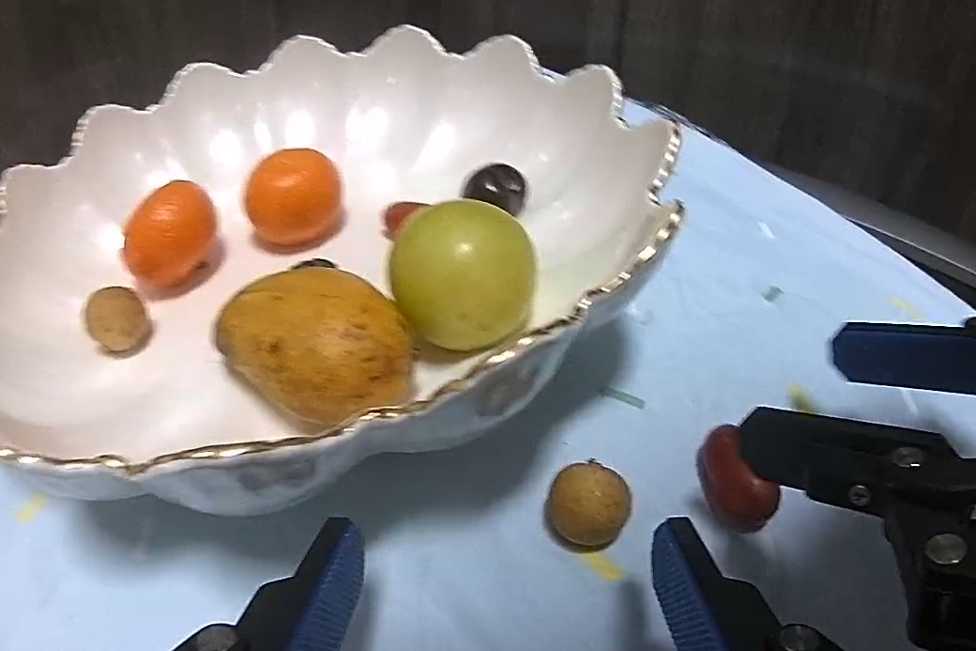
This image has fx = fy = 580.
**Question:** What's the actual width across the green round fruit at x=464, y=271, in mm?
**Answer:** 44 millimetres

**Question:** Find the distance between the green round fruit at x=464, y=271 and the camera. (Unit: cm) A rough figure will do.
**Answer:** 16 centimetres

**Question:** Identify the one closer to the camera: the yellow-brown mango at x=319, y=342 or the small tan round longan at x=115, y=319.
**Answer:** The yellow-brown mango

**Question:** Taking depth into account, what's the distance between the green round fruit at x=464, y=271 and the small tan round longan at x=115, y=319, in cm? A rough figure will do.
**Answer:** 13 centimetres

